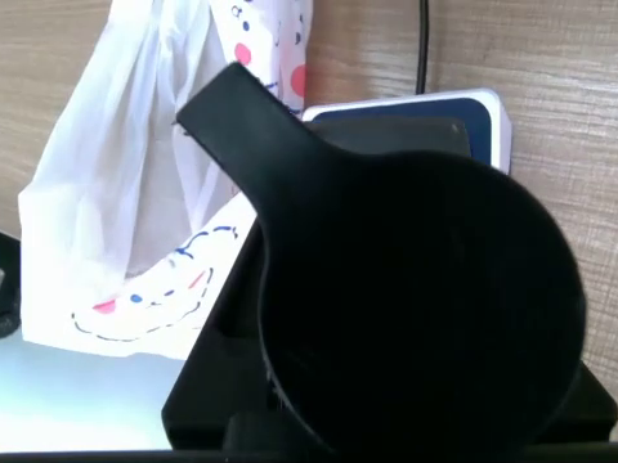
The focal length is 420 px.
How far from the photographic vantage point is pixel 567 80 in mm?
215

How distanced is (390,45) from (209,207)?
0.532 feet

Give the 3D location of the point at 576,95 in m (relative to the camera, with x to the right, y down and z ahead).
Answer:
(0.138, -0.070, 0.213)

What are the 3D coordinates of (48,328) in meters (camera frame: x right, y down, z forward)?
(-0.136, 0.051, 0.223)

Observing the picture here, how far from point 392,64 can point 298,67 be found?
6.6cm

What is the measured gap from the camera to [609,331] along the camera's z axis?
0.680 feet

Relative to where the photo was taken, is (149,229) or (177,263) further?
(149,229)

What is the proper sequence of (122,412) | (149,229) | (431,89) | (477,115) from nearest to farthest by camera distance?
(477,115) < (431,89) < (149,229) < (122,412)

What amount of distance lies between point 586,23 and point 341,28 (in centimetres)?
13.8

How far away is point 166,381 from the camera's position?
48.43 inches

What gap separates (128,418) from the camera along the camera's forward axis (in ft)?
4.229

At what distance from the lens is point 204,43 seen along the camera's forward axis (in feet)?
0.974

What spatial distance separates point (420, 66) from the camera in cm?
24.4

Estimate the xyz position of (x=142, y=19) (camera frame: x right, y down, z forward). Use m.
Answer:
(-0.124, -0.157, 0.313)

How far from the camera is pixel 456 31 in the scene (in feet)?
0.790

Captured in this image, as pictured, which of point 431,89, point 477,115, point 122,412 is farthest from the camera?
point 122,412

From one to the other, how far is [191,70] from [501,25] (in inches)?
8.10

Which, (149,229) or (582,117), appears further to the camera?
(149,229)

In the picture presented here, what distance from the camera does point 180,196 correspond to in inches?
12.98

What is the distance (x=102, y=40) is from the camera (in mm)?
315

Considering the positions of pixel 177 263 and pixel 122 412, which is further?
pixel 122 412

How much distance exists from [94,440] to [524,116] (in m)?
1.536

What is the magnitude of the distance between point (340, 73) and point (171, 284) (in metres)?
0.170
